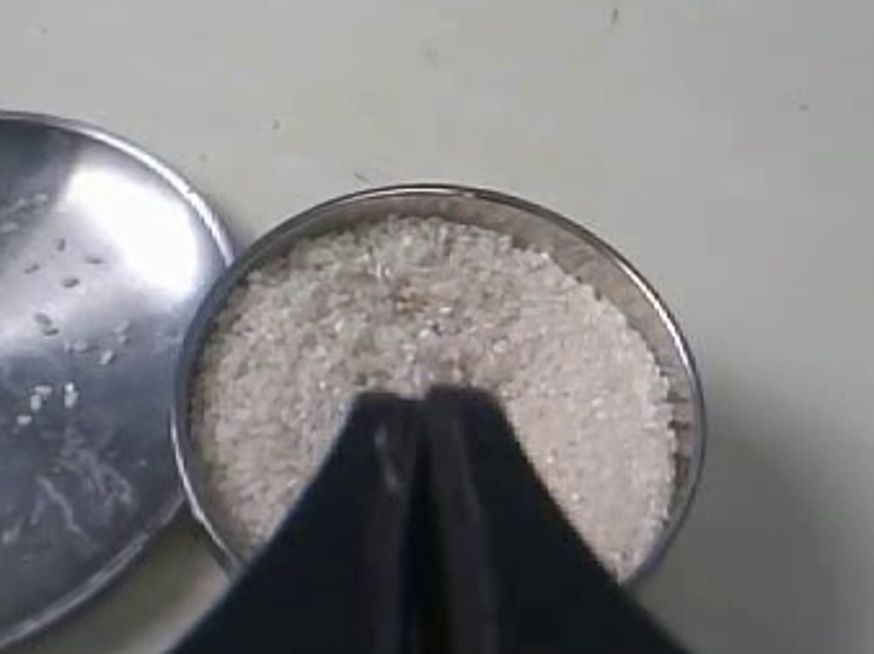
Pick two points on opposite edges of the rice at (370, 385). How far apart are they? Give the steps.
Physical size ≈ 12.6 cm
Endpoints: (198, 374), (668, 406)
Size in the image = √((668 − 198)² + (406 − 374)²) = 471 px
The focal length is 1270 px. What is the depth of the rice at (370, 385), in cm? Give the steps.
Distance from the camera = focal length × physical size / size in the image = 1270 × 12.6 / 471 = 34.0 cm
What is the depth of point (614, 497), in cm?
32.3
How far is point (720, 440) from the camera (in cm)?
40.2
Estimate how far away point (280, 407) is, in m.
0.332
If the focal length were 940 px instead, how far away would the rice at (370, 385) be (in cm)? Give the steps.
Distance from the camera = focal length × physical size / size in the image = 940 × 12.6 / 471 = 25.1 cm
